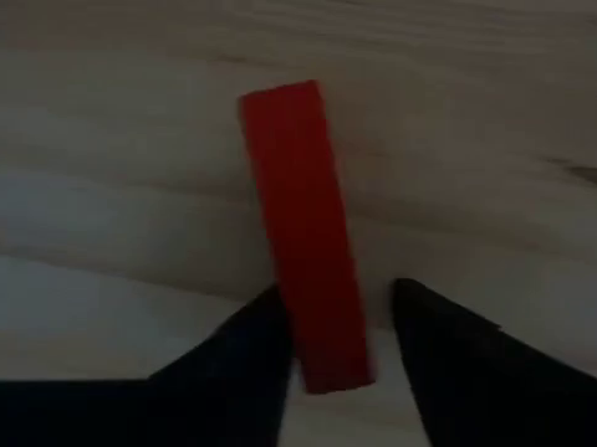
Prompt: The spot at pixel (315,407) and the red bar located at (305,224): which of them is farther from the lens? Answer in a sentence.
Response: That's the spot at pixel (315,407).

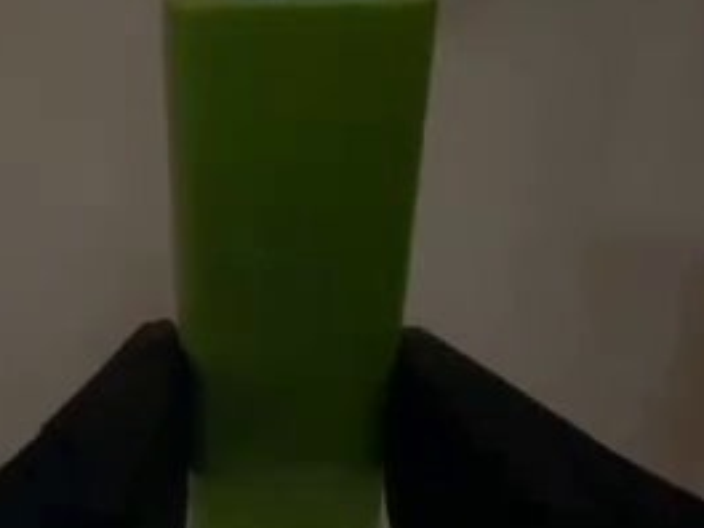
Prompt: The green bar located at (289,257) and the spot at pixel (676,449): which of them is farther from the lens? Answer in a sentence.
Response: That's the spot at pixel (676,449).

